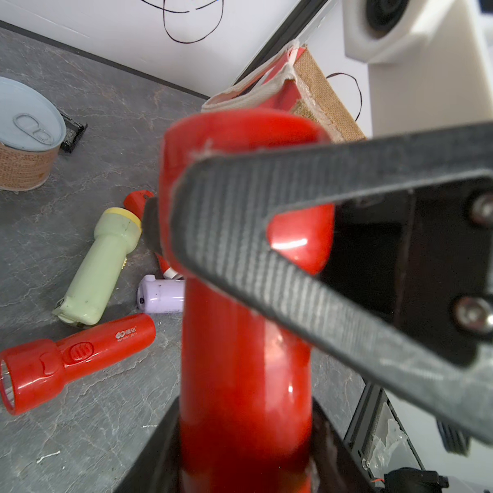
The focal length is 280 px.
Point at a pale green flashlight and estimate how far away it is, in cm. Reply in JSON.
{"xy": [118, 228], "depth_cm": 29.7}
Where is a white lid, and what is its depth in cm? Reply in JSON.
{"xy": [9, 110], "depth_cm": 24.8}
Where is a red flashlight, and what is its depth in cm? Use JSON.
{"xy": [42, 365], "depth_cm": 20.3}
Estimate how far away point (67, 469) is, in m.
0.22
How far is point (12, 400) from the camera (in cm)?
19.3
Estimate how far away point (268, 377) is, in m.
0.06
